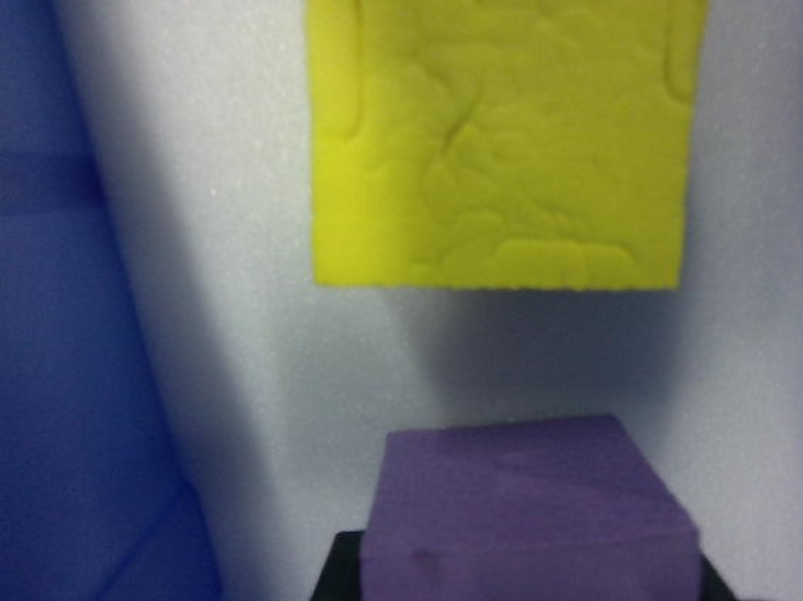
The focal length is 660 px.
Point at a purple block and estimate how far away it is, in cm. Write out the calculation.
Location: (528, 529)
Edge pixels: (362, 540), (700, 540)
Apparent size = 700 − 362 = 338 px
Physical size ≈ 5.6 cm
Depth = focal length × physical size ÷ apparent size = 660 × 5.6 ÷ 338 = 10.9 cm
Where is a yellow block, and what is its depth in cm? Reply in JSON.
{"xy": [504, 125], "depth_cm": 9.7}
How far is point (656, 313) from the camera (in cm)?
17.2
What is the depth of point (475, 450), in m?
0.15
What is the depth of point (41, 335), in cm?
12.8
